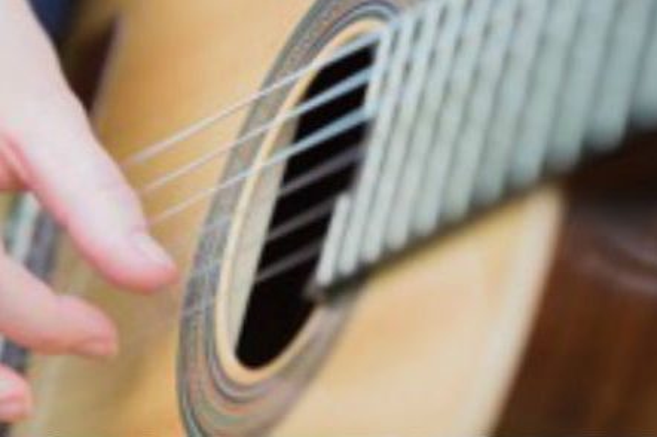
Tell me the distance from the viewpoint to the decorative sound hole inlay at (284, 213). 604 millimeters
Range to the sound hole at (290, 210)? 604 millimeters
Is the spot at pixel (98, 98) less than 350 millimeters from the camera? No
Distance from the spot at pixel (98, 98) to the decorative sound hole inlay at (284, 213)? 176 millimeters
Which of these is closer to the viewer: the spot at pixel (506, 140) or the spot at pixel (11, 45)? The spot at pixel (506, 140)
please estimate depth for the spot at pixel (281, 81) 625 millimeters
